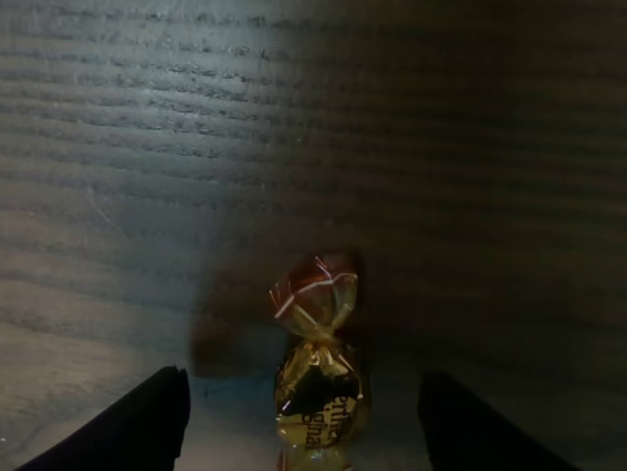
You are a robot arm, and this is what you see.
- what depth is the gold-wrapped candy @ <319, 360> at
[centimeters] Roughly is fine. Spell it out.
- nine centimetres
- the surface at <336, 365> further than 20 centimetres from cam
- no
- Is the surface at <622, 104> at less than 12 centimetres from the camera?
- yes
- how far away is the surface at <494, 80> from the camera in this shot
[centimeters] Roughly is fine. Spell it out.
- eight centimetres
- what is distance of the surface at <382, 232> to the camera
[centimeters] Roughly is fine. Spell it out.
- nine centimetres
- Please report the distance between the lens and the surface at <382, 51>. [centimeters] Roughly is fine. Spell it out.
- eight centimetres
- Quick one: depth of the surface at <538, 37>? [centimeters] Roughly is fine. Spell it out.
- eight centimetres
